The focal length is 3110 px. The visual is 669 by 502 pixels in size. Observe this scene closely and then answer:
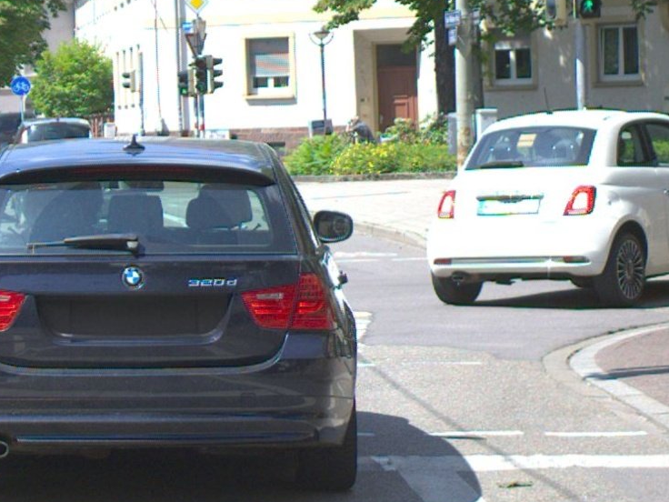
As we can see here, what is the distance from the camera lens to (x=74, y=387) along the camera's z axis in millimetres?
11269

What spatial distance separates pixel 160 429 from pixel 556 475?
8.32 ft

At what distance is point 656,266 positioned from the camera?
23.9 m

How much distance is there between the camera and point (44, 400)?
11286 millimetres

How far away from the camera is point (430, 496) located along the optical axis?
498 inches

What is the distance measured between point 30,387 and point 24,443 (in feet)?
0.70

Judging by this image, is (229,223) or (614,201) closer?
(229,223)

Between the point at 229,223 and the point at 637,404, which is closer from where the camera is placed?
the point at 229,223

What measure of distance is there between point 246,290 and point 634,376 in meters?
7.03

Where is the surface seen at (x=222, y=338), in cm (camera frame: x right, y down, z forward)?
(-42, 32, 1156)

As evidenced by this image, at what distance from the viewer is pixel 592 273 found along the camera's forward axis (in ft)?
76.7

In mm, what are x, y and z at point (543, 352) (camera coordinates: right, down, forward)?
(1302, 629, 19647)

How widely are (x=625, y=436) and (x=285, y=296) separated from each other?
13.3 ft

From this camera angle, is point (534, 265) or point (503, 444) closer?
point (503, 444)

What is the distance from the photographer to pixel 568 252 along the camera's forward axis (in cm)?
2336

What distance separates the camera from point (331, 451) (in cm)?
1149

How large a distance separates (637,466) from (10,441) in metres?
3.42

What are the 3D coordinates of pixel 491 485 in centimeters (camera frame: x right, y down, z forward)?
(65, 97, 1308)

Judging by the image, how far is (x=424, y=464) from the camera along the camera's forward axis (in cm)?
1367

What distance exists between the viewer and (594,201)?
23455 mm

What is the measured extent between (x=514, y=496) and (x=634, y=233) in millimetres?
10999

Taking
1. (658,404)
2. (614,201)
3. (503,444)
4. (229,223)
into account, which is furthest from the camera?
(614,201)

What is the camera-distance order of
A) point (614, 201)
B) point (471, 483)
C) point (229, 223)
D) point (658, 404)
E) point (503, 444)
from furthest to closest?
point (614, 201), point (658, 404), point (503, 444), point (471, 483), point (229, 223)
